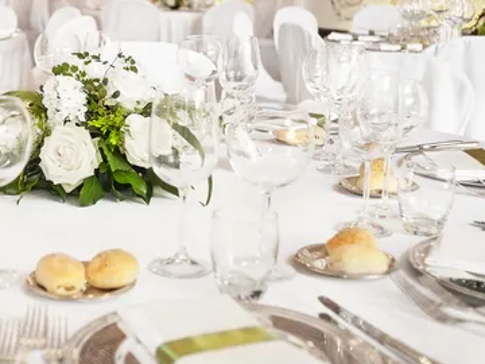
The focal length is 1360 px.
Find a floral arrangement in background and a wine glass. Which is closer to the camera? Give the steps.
Floral arrangement in background: at (92, 132), depth ≈ 191.8 cm
Wine glass: at (183, 161), depth ≈ 164.3 cm
Depths: 164.3 < 191.8
Closer to the camera: wine glass
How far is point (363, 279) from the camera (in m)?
1.617
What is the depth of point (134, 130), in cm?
184.9
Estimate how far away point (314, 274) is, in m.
1.636
